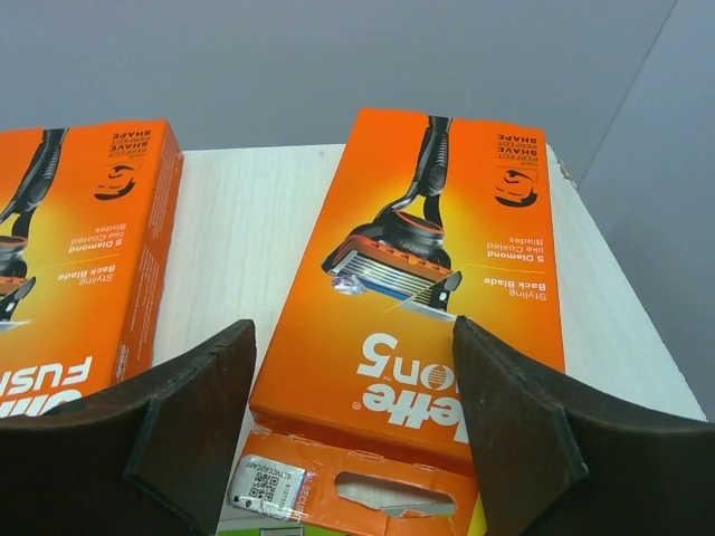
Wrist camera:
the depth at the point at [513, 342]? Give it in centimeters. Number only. 15.3
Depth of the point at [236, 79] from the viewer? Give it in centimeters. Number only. 30.4
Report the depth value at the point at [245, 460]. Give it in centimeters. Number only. 13.5
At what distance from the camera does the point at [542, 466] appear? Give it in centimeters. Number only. 7.5
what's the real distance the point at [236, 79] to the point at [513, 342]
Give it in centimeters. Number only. 25.9
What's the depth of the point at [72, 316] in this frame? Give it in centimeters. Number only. 15.8
